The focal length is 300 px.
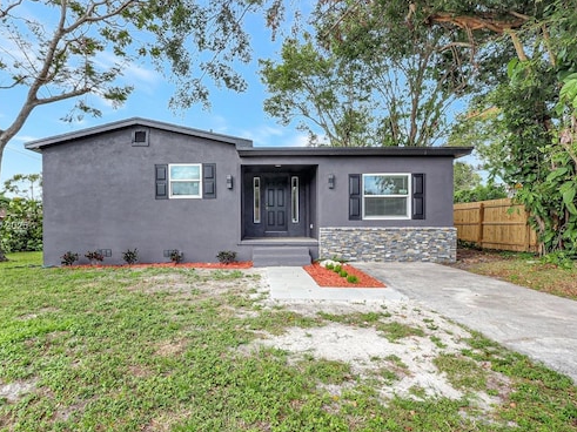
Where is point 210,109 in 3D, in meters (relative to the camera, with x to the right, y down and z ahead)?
(-2.77, -3.68, 10.41)

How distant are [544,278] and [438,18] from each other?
6637 mm

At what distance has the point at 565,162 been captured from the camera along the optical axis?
728 cm

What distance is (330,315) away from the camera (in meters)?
3.92

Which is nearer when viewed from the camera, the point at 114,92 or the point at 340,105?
the point at 114,92

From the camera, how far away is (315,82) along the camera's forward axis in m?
15.2

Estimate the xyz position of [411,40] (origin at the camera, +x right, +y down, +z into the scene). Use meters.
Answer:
(4.09, -5.97, 11.14)

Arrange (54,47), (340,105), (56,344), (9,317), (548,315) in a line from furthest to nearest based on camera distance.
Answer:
(340,105) > (54,47) > (548,315) > (9,317) > (56,344)

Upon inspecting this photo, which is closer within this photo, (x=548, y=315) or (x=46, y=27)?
(x=548, y=315)

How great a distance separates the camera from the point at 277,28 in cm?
836

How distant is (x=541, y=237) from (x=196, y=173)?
8.78 meters

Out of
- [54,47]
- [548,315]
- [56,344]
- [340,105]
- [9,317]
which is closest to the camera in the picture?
[56,344]

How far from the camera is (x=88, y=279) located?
221 inches

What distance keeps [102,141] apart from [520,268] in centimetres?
1051

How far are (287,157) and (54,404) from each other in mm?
7243

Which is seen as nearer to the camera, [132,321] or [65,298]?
[132,321]

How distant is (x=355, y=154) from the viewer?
27.8ft

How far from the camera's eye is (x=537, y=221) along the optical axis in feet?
26.9

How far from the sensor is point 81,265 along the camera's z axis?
24.2 feet

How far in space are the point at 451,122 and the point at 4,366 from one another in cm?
1645

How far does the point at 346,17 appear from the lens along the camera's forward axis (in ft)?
29.9

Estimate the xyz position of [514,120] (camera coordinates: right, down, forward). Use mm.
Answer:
(5438, -2324, 8240)

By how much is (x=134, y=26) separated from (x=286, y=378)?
1126cm
